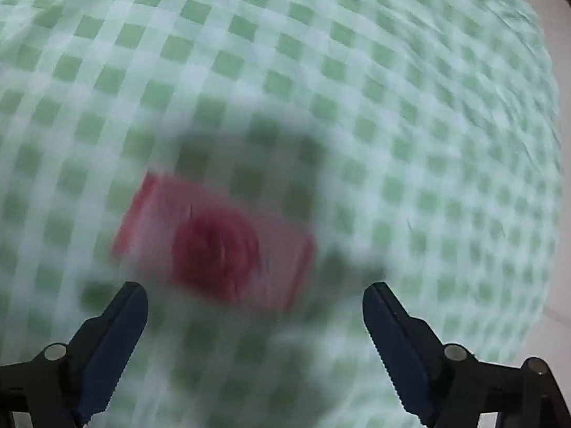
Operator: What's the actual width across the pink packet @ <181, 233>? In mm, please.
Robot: approximately 39 millimetres
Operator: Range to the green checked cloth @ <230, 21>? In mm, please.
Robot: approximately 131 millimetres
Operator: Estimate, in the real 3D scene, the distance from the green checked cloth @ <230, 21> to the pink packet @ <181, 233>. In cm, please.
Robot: approximately 9.7 centimetres
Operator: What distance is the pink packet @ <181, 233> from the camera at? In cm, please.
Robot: approximately 12.4 centimetres
